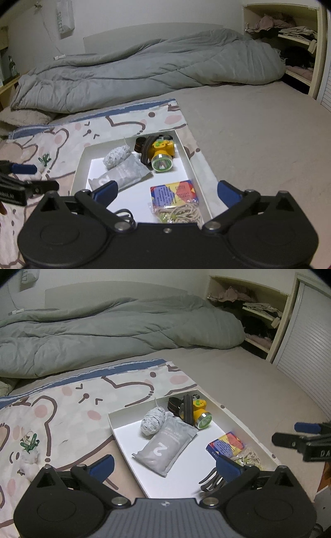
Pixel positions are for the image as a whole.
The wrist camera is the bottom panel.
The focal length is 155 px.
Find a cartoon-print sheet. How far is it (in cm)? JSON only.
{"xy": [68, 401], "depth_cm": 37.7}
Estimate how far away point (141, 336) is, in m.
0.650
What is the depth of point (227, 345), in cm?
94.0
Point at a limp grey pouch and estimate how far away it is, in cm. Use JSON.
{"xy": [165, 450], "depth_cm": 30.7}
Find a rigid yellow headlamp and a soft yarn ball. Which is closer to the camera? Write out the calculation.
Rigid yellow headlamp: pixel (199, 415), depth ≈ 37.3 cm
Soft yarn ball: pixel (151, 421), depth ≈ 33.6 cm
Comparison: 33.6 < 37.3
Closer to the camera: soft yarn ball
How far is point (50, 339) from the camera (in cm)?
46.9
